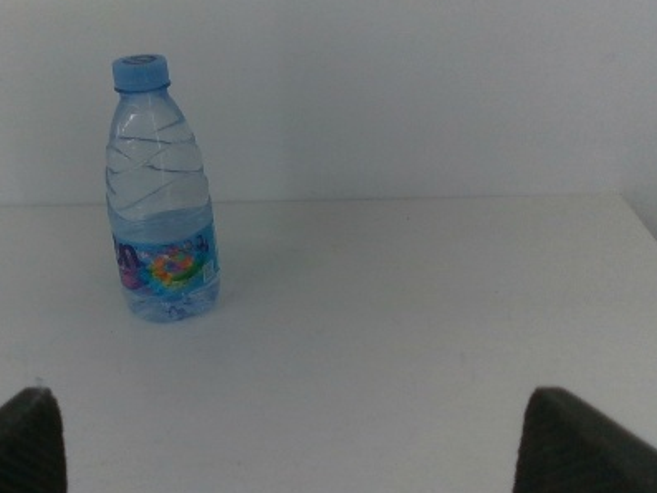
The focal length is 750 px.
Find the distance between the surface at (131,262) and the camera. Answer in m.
Roughly 0.454m from the viewpoint.
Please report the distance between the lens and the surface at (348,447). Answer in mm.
Looks like 374mm.
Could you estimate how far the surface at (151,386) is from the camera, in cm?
Roughly 41.8cm from the viewpoint.
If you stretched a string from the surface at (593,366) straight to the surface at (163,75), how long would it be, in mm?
About 294mm, straight-line.
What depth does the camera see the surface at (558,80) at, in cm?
Somewhere near 61.2cm.
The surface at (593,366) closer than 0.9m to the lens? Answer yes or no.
yes
